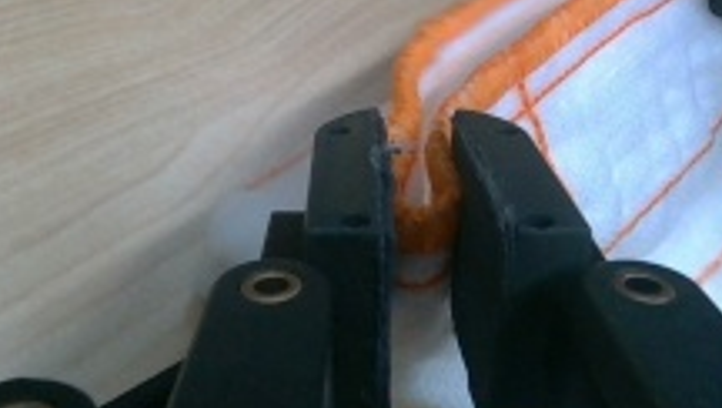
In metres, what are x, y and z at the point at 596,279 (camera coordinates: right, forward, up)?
(0.023, 0.073, -0.007)

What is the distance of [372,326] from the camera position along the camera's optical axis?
8.0 centimetres

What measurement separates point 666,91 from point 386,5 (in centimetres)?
8.4

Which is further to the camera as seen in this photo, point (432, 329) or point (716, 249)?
point (716, 249)

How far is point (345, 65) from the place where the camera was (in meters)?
0.193

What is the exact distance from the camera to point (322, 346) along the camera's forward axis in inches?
2.55

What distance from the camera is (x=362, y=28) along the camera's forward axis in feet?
0.661

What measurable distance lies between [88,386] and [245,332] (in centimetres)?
8.7

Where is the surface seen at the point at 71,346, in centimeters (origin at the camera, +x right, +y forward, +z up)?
(-5.6, 14.2, -2.7)

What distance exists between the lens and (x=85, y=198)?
0.512ft

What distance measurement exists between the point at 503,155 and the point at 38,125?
115 millimetres

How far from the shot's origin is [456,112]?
104mm

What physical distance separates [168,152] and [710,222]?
0.133 metres

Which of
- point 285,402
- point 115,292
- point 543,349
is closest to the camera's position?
point 285,402

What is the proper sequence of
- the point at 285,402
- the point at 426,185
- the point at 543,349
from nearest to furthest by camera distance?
the point at 285,402 < the point at 543,349 < the point at 426,185

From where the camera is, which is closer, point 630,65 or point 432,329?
point 432,329

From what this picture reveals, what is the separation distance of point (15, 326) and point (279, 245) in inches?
3.06

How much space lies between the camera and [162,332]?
0.483 ft

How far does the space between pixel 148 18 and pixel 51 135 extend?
4.2 centimetres

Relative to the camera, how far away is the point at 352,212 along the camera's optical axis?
8.1cm

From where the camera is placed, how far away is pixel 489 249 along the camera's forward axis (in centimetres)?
8.2

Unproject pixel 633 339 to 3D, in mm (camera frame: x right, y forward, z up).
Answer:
(24, 65, -12)

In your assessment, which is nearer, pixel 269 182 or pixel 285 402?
pixel 285 402
